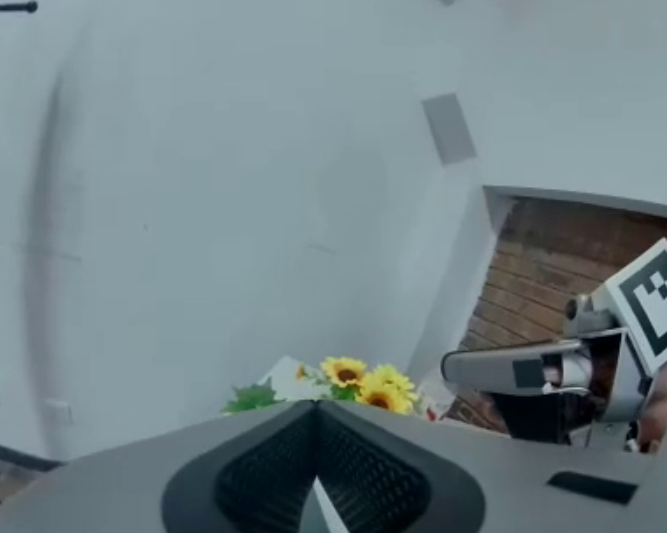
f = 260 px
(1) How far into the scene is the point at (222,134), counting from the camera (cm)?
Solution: Maybe 59.2 centimeters.
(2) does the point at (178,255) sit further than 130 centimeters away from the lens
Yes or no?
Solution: No.
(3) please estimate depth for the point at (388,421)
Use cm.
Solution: It's roughly 8.8 centimeters from the lens.
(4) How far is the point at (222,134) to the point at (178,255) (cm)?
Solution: My estimate is 32.8 centimeters.
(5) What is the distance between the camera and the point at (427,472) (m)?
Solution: Approximately 0.056 meters.
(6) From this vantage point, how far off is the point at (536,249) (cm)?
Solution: I'd say 74.5 centimeters.
